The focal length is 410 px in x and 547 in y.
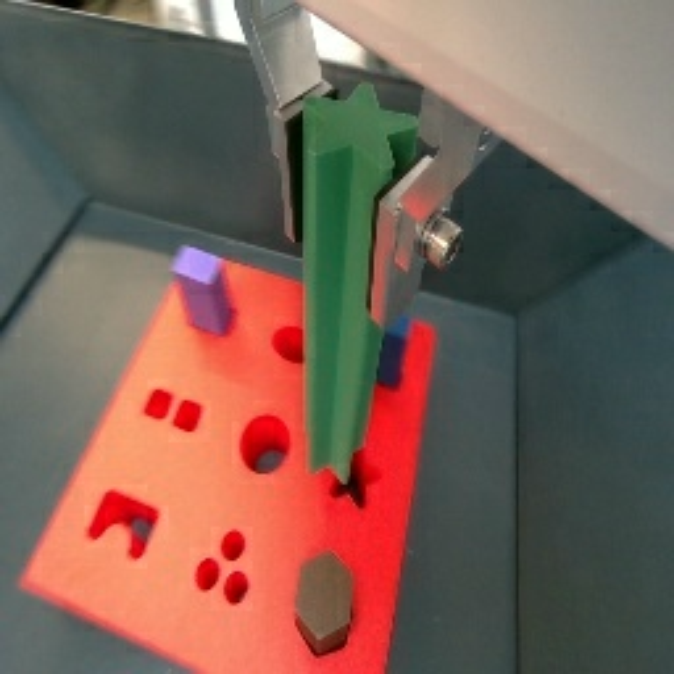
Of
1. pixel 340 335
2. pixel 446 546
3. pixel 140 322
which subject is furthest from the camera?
pixel 140 322

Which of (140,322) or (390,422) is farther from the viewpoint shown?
(140,322)

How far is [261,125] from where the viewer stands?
0.381 m

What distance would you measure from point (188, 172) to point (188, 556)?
11.53 inches

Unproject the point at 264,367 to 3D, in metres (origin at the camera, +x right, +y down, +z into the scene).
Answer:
(-0.052, 0.018, 0.328)

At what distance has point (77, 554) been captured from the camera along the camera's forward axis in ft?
0.865

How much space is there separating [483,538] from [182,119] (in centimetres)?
39.2

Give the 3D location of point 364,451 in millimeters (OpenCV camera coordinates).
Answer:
(25, 62, 298)

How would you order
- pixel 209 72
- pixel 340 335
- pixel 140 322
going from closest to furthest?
1. pixel 340 335
2. pixel 209 72
3. pixel 140 322

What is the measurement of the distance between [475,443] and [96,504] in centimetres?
29.7

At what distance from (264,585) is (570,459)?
23.5 centimetres

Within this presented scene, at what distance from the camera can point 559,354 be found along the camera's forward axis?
1.161ft

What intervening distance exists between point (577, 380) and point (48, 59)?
1.775ft

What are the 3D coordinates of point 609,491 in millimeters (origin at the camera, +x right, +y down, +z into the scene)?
(193, 80, 280)

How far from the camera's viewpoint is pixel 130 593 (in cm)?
25.4

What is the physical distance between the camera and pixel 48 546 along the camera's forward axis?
10.46 inches

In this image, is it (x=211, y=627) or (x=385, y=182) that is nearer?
(x=385, y=182)

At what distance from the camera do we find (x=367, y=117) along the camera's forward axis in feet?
0.429

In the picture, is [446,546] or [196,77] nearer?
[446,546]

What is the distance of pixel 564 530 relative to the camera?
29.3 cm

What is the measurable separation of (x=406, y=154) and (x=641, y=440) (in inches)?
10.11

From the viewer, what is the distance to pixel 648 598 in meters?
0.242

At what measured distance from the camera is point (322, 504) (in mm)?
281
